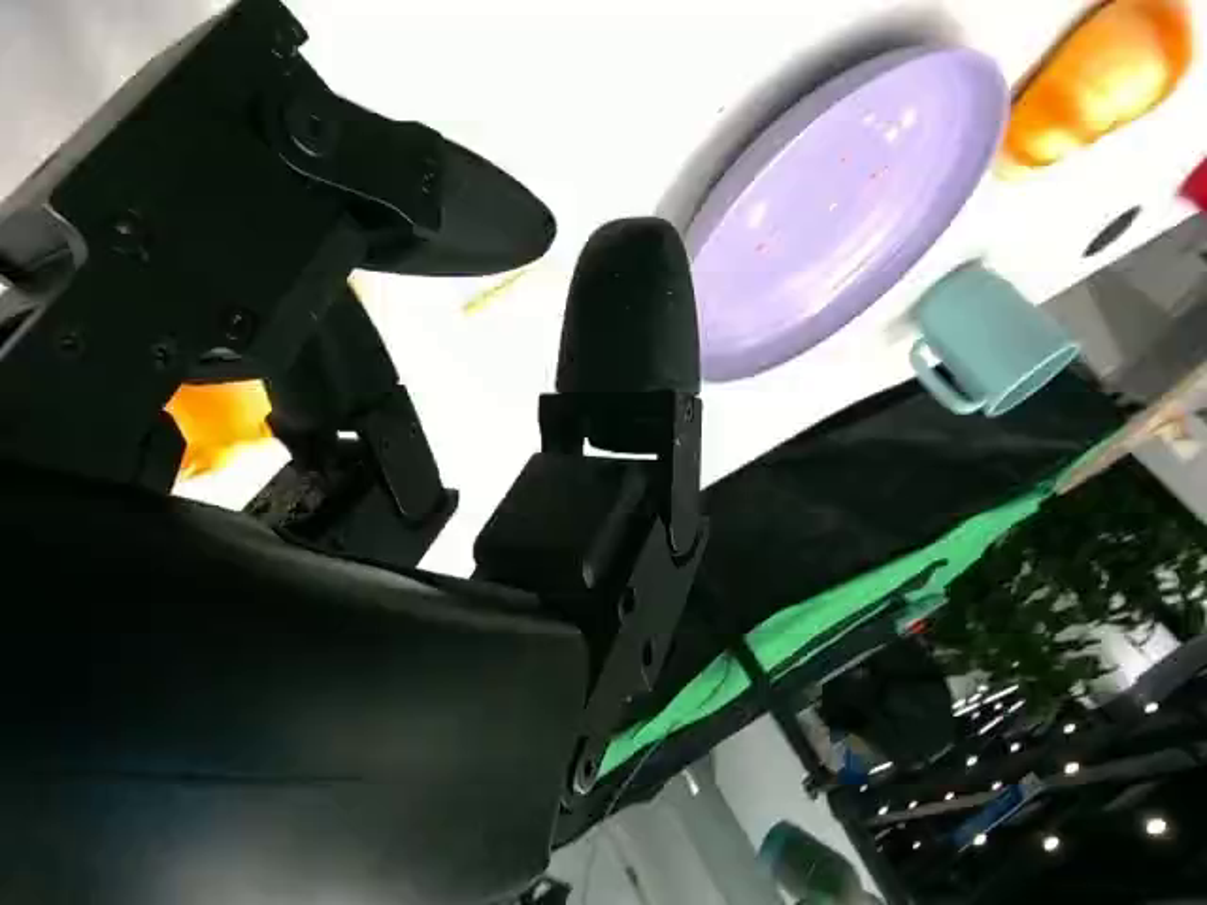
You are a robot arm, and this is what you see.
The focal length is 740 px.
**Suppose a robot drags the lilac plate at [849, 189] a little to the left. Relative to the image, is that away from the centre or toward the centre?**
Toward the centre.

**To keep the teal mug at [981, 340] in the shot while discarding one half, left or right, which half goes?**
Left.

